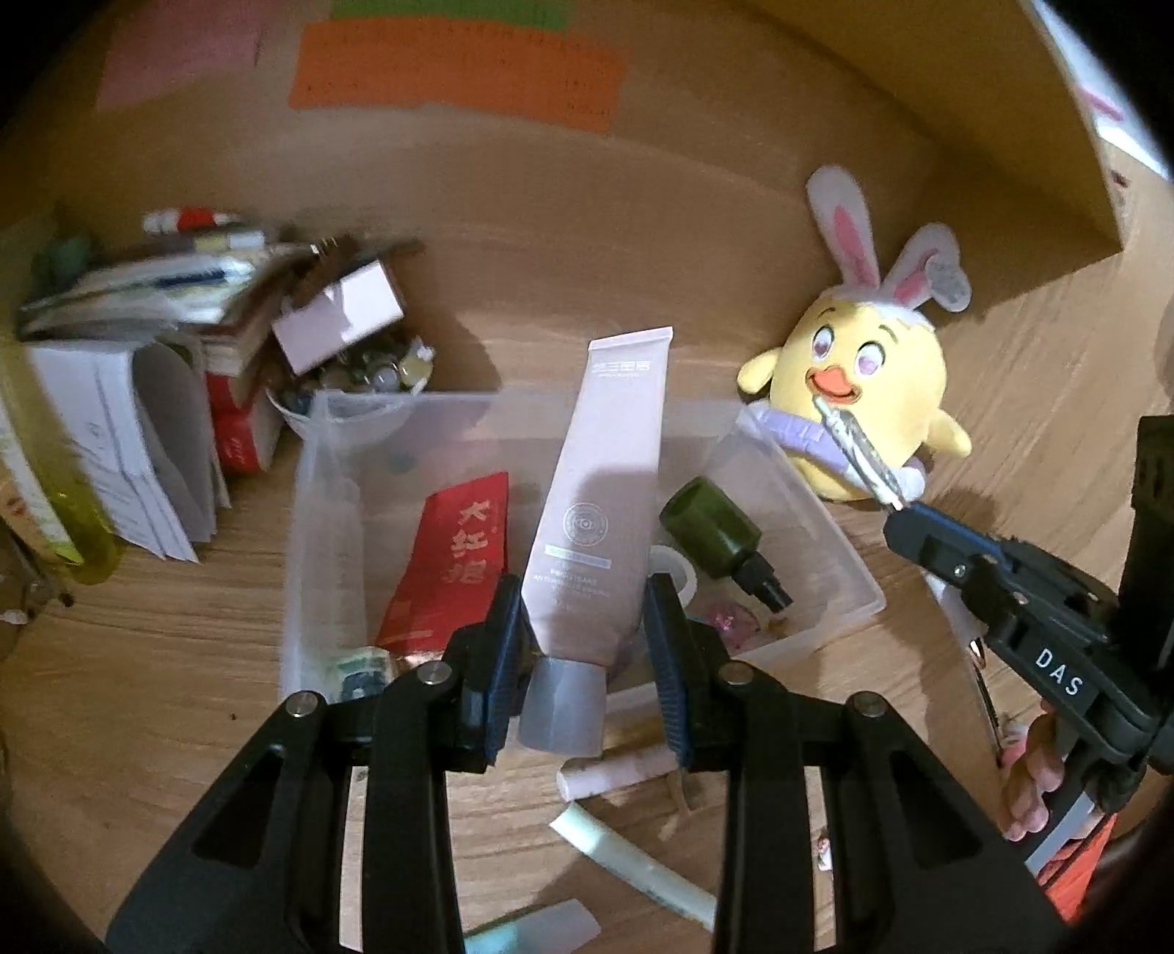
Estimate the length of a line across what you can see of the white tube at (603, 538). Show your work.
True span ≈ 3.2 cm
Edges: (538, 528), (648, 546)
Apparent span = √((648 - 538)² + (546 - 528)²) = 111 px
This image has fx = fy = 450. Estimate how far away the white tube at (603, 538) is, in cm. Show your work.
Distance = focal length × true span / apparent span = 450 × 3.2 / 111 = 13.0 cm
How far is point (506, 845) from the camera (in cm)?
13.8
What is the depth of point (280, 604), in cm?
18.5
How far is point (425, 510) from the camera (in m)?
0.247
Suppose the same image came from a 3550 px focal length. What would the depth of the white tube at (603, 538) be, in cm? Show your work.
Distance = focal length × true span / apparent span = 3550 × 3.2 / 111 = 102.3 cm
